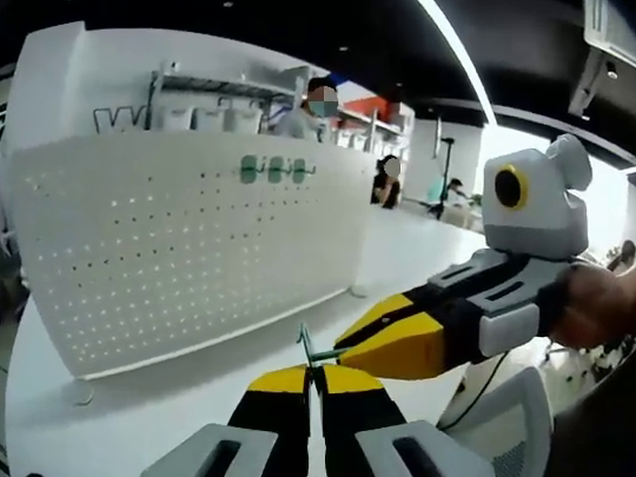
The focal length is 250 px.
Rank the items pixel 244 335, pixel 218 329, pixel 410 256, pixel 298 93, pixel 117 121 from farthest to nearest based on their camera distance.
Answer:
pixel 298 93
pixel 117 121
pixel 410 256
pixel 244 335
pixel 218 329

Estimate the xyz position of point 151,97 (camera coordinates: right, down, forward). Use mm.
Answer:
(-1652, -1445, 1800)

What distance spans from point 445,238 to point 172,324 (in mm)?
1456

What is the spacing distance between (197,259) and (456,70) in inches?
164.16

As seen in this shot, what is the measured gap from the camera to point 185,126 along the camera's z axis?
177.4 cm

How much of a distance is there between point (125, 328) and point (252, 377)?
22.6 centimetres

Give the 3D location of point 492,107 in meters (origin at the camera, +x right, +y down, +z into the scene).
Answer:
(3.375, -2.542, 3.448)

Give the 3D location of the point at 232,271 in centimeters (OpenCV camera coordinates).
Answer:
(-14.6, 5.6, 41.0)

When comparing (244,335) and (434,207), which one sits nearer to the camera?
(244,335)

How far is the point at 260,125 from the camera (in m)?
2.30

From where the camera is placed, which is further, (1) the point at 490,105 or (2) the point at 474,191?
(2) the point at 474,191

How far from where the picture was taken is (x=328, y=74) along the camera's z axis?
3.34 metres

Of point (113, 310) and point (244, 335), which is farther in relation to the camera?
point (244, 335)

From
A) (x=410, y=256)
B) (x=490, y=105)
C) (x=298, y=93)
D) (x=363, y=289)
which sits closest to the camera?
(x=363, y=289)

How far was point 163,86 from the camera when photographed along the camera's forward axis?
1746 mm

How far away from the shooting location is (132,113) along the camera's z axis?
178.3 cm

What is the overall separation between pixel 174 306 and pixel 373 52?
3666 mm

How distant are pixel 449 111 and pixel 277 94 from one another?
4.07 meters

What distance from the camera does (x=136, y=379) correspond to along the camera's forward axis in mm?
283

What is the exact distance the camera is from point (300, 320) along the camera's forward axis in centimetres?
53.4

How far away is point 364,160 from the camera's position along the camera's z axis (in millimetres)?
571

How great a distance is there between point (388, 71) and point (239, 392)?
4.26 meters

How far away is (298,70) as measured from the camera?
8.369ft
